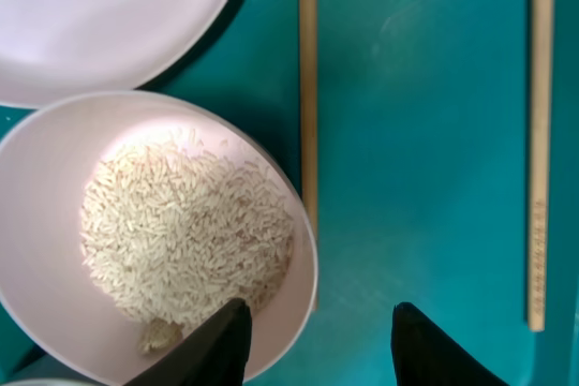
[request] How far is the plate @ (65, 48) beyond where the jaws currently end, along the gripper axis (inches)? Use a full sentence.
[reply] To be level with the plate @ (65, 48), the gripper must still advance 3.3 in.
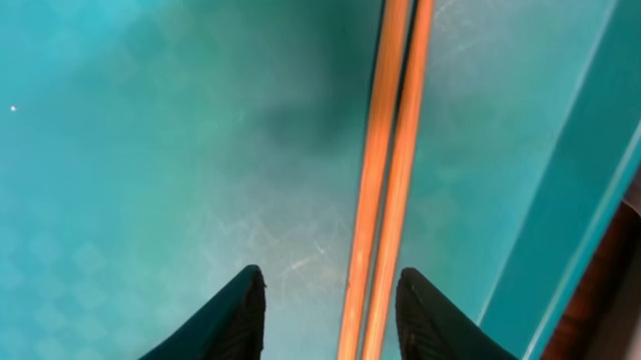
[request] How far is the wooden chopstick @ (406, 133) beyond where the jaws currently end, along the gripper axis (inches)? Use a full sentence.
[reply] To be level with the wooden chopstick @ (406, 133), the gripper must still advance 1.6 in.
